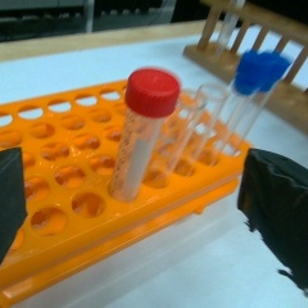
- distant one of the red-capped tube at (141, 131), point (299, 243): The red-capped tube at (141, 131).
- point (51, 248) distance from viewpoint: 4.9in.
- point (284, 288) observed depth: 7.7in.
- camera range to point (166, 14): 101.2in.
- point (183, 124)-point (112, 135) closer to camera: Point (183, 124).
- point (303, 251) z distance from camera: 3.0in.
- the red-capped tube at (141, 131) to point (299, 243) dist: 2.6in.
